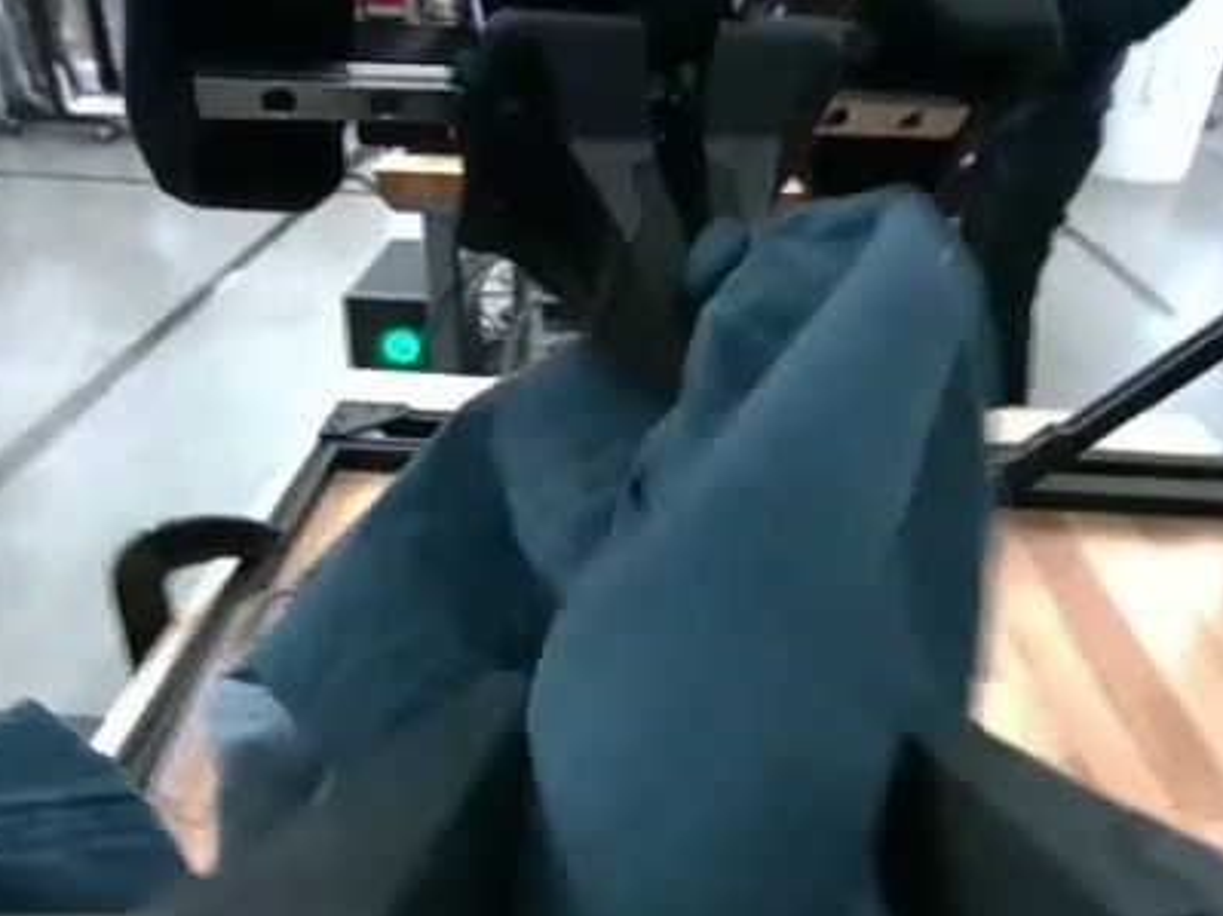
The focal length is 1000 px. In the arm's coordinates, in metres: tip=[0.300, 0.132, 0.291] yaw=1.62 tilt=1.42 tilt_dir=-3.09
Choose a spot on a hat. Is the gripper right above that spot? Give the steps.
Hat: pixel (706, 761)
Where the gripper would land: (715, 729)
Gap right in the image ~ -0.003 m
Gap up in the image ~ -0.018 m
Image right, in the arm's axes = (cos(yaw), sin(yaw)) = (cos(1.62), sin(1.62)) = (-0.049, 0.999)
Image up, in the arm's axes = (-sin(yaw), cos(yaw)) = (-0.999, -0.049)
Move = gap right * image right + gap up * image up = -0.003 * (-0.049, 0.999) + (-0.018) * (-0.999, -0.049) = (0.018, -0.002) m
Goal = tip + move = (0.300, 0.132) + (0.018, -0.002) = (0.318, 0.130) m
Distance to move = sqrt(0.018**2 + (-0.002)**2) = 0.018 m
Lined up (within 0.02 m)? 0.018 < 0.02, so yes
